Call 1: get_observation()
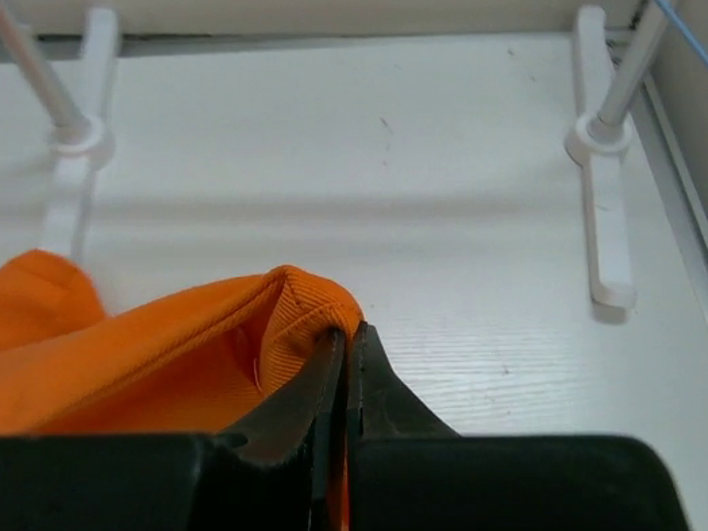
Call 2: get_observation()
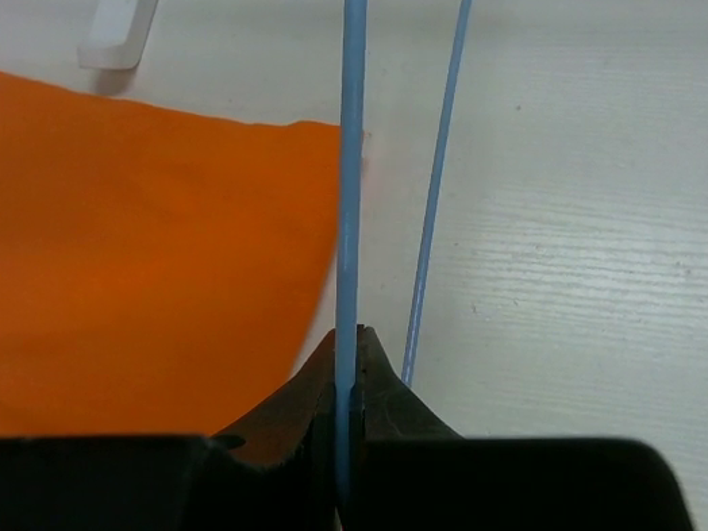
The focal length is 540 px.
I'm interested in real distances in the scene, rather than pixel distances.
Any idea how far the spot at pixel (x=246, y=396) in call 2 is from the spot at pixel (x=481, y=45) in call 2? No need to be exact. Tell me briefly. Approximately 241 mm.
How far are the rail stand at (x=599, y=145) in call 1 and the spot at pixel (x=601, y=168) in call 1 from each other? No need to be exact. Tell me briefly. Around 24 mm, point to point.
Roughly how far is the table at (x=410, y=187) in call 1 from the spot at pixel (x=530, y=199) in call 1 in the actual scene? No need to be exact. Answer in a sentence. I get 116 mm.
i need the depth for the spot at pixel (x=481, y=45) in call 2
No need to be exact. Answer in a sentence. The spot at pixel (x=481, y=45) in call 2 sits about 316 mm away.
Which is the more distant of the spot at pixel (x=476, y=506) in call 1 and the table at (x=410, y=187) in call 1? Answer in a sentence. The table at (x=410, y=187) in call 1 is the more distant one.
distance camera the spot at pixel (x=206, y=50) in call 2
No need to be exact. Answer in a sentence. It's roughly 367 mm from the lens.
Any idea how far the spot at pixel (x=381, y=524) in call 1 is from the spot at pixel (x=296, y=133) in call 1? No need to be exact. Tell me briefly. approx 551 mm
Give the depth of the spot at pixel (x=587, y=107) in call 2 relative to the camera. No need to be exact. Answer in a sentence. The camera is 289 mm from the spot at pixel (x=587, y=107) in call 2.
